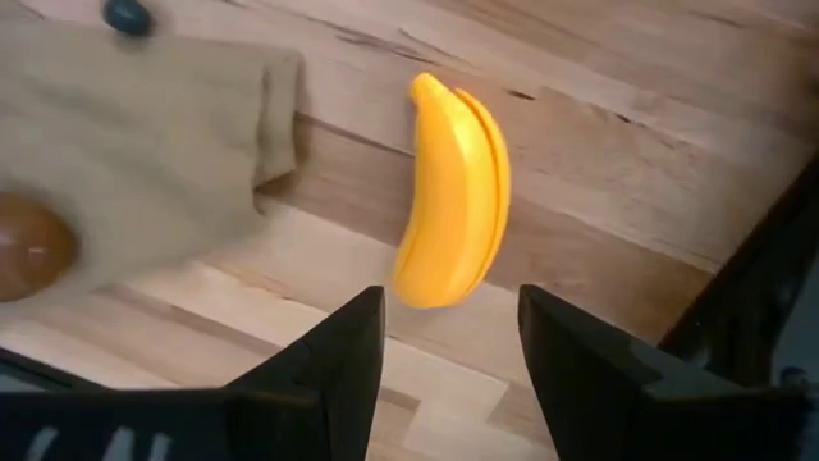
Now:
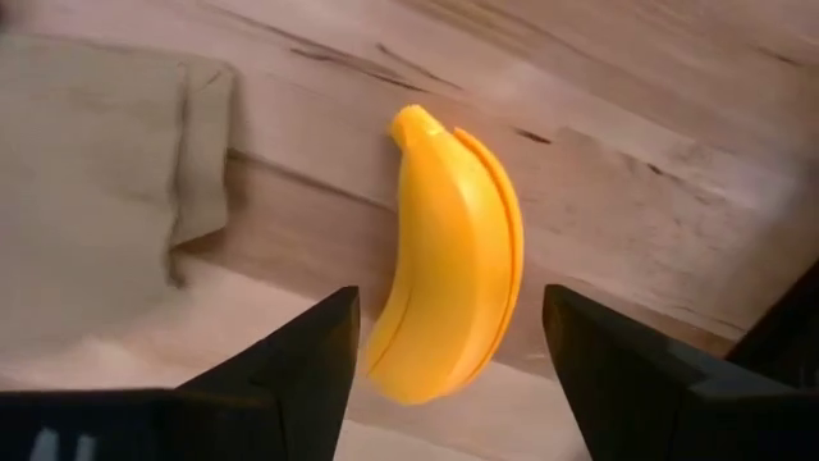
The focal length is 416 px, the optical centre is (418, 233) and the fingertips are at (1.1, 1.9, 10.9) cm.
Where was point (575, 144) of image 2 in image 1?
[552, 99]
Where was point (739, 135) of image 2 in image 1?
[692, 87]
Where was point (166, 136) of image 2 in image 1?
[253, 103]
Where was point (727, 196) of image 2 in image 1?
[688, 140]
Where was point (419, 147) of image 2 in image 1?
[427, 103]
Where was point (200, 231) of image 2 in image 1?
[275, 172]
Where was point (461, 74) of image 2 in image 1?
[463, 49]
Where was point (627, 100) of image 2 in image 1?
[594, 62]
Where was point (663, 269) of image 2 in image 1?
[639, 206]
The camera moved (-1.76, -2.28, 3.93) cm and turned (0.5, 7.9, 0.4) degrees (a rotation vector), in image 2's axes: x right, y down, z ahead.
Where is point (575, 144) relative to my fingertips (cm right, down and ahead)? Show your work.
Match in image 1: (552, 99)
Lens distortion: small
With the camera's turn undone = (552, 99) rotated by (-0.5, -7.9, -0.4) degrees = (490, 107)
Disparity in x = 490 - 575 = -85 px
Pixels from centre = 490 - 418 = 72 px
Depth = (focal length * move right - pixels from centre * move ahead) / disparity = (416 * (-1.76) - 72 * 3.93) / (-85) = (-732.16 - 282.96) / (-85) = -1015.12 / (-85) = 11.9 cm
Right of the camera = (x - centre x) * depth / focal length = (575 - 418) * 11.9 / 416 = 4.5 cm
Down from the camera = (y - centre y) * depth / focal length = (144 - 233) * 11.9 / 416 = -2.5 cm
From the fingertips = (right, down, depth) - fingertips = (4.5, -2.5, 11.9) - (1.1, 1.9, 10.9) = (3.4, -4.4, 1.0) cm
Between the fingers? no
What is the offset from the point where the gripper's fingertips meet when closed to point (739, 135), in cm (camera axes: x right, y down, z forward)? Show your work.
Match in image 1: (692, 87)
Lens distortion: small
With the camera's turn undone = (692, 87) rotated by (-0.5, -7.9, -0.4) degrees = (615, 100)
Disparity in x = 615 - 739 = -124 px
Pixels from centre = 615 - 418 = 197 px
Depth = (focal length * move right - pixels from centre * move ahead) / disparity = (416 * (-1.76) - 197 * 3.93) / (-124) = (-732.16 - 774.21) / (-124) = -1506.37 / (-124) = 12.1 cm
Right of the camera = (x - centre x) * depth / focal length = (739 - 418) * 12.1 / 416 = 9.3 cm
Down from the camera = (y - centre y) * depth / focal length = (135 - 233) * 12.1 / 416 = -2.9 cm
From the fingertips = (right, down, depth) - fingertips = (9.3, -2.9, 12.1) - (1.1, 1.9, 10.9) = (8.2, -4.8, 1.2) cm
Between the fingers? no
